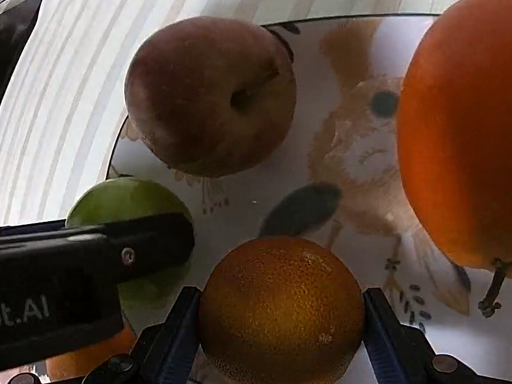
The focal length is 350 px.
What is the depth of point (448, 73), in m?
0.063
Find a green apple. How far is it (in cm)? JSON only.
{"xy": [127, 197], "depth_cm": 13.1}
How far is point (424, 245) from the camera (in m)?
0.123
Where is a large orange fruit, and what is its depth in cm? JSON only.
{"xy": [281, 312], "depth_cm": 8.8}
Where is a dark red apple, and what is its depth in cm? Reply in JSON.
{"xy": [208, 85], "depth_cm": 10.2}
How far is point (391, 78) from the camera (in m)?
0.130
